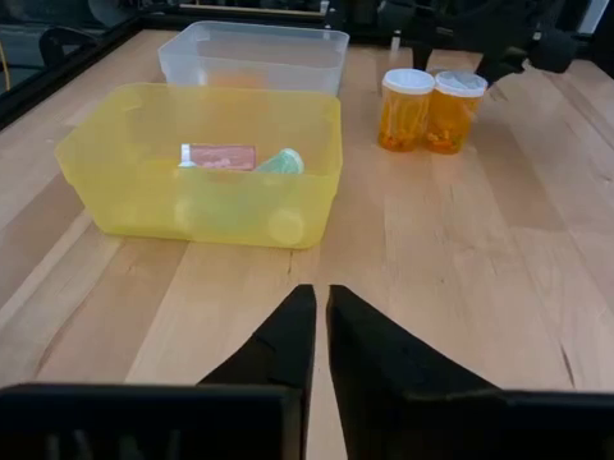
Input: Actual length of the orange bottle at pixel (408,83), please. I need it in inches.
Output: 3.0 inches
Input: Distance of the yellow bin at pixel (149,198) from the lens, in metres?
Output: 0.279 metres
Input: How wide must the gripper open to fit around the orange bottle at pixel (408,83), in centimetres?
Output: 4.0 centimetres
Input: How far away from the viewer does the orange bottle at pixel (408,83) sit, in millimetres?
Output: 375 millimetres
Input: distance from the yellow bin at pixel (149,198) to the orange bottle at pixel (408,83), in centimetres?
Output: 25.3 centimetres
